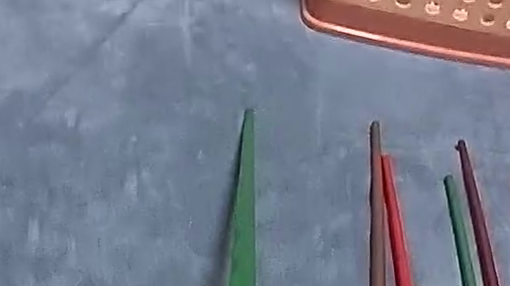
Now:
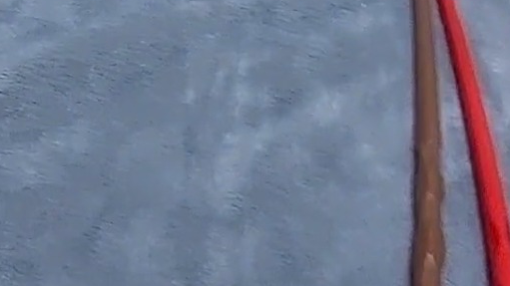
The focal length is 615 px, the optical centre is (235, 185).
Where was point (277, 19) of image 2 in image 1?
[267, 272]
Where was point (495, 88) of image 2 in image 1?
out of view
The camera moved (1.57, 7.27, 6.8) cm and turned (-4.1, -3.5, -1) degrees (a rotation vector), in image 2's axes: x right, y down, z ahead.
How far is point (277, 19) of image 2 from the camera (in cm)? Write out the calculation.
Match in image 1: (267, 272)
Lens distortion: too large to triangulate
Estimated depth ≈ 19.3 cm
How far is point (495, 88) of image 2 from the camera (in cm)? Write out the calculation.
Match in image 1: out of view, so can't triangulate
Estimated depth ≈ 18.4 cm
